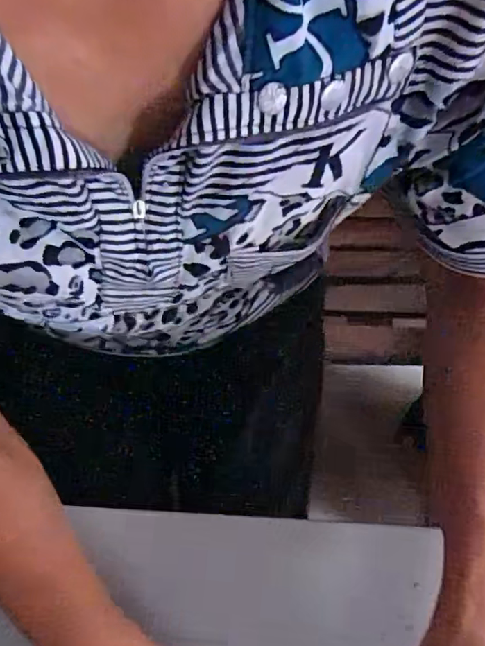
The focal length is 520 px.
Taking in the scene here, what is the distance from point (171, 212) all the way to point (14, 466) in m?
0.186

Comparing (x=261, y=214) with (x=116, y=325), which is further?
(x=116, y=325)

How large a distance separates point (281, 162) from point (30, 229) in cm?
12.0

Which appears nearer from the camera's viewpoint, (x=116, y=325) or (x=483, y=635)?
(x=483, y=635)

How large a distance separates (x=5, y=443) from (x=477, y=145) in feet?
1.010

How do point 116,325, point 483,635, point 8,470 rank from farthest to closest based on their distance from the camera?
point 116,325 > point 8,470 > point 483,635

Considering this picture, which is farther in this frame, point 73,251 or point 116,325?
point 116,325

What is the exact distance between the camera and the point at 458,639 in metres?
0.247

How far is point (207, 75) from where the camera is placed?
0.202 m

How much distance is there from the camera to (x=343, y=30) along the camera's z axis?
0.201 meters

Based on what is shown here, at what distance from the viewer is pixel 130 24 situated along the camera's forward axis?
191 millimetres

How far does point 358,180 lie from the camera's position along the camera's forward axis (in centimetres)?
28.3

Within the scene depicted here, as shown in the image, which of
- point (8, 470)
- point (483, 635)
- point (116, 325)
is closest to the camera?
point (483, 635)

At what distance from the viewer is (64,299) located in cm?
27.6

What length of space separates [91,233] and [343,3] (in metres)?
0.138

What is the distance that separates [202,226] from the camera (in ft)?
0.877

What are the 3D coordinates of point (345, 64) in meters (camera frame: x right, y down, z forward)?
(0.038, -0.096, 0.213)

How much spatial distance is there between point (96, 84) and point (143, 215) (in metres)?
0.063

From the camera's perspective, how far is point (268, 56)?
0.646ft

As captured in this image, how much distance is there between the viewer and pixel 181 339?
45.1 cm

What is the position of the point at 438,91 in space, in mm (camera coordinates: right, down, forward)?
(83, -96, 241)

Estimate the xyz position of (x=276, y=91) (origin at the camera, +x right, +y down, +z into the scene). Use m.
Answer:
(0.012, -0.085, 0.210)

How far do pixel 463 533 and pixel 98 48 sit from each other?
11.09 inches
